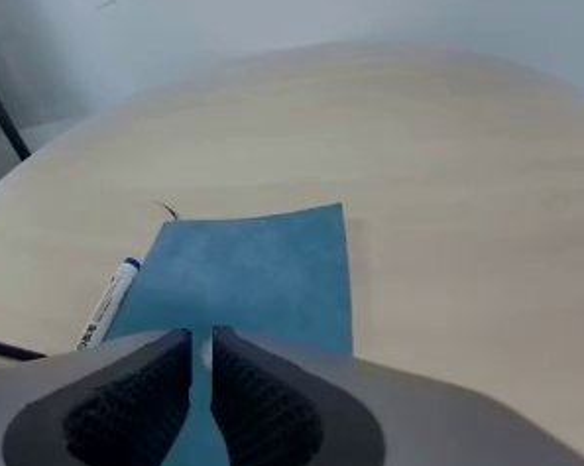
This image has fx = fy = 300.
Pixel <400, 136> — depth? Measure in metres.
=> Estimated at 0.313 m.
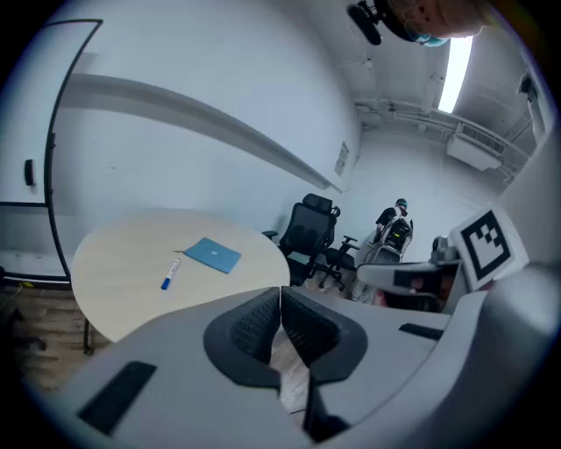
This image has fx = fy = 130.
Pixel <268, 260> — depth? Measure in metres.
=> Estimated at 0.658 m.
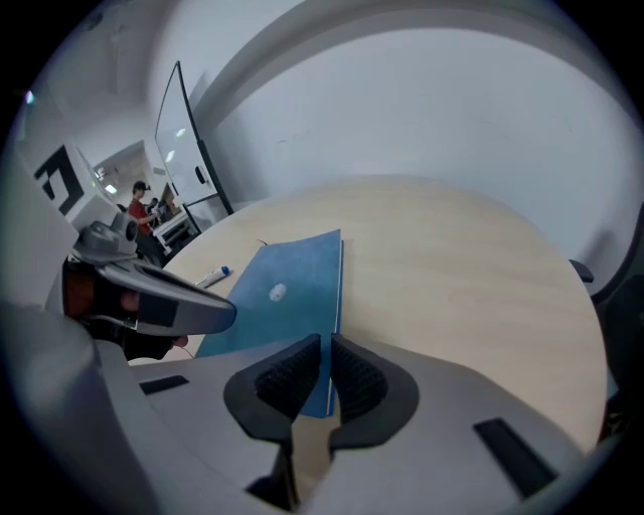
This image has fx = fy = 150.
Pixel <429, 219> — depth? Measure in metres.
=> Estimated at 0.238 m.
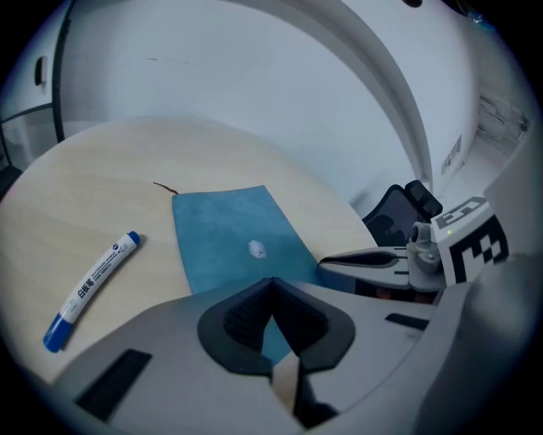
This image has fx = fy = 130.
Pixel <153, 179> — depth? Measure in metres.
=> Estimated at 0.152 m.
